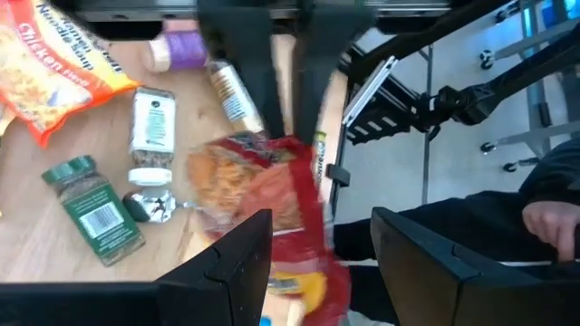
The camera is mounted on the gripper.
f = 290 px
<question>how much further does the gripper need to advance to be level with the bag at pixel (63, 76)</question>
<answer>About 0.203 meters.</answer>
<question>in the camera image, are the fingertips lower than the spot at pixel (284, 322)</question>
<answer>No.</answer>
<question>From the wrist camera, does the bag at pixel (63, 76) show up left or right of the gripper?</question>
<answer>Left.</answer>
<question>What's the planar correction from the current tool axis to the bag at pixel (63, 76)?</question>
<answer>Left 0.237 meters, then up 0.041 meters.</answer>
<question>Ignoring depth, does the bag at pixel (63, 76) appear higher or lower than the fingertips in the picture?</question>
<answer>Higher.</answer>
